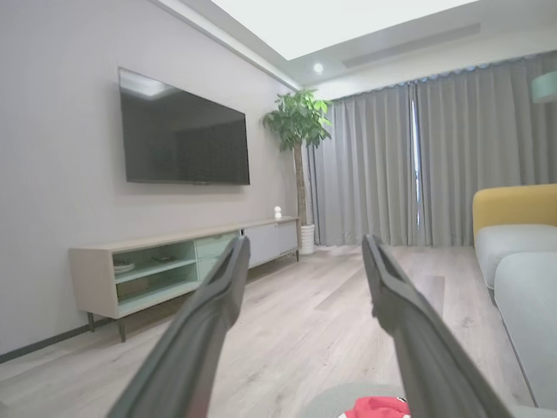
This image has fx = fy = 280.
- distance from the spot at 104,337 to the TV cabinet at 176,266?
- 0.53 m.
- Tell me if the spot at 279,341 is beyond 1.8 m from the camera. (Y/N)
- N.
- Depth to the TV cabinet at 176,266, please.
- 1.83 m.
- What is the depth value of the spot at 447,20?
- 2.68 m.
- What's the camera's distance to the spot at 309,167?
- 4.17 m.
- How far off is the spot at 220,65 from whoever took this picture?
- 2.76 m.
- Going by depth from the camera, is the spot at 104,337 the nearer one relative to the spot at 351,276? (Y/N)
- Y.
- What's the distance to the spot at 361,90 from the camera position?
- 3.70 m.
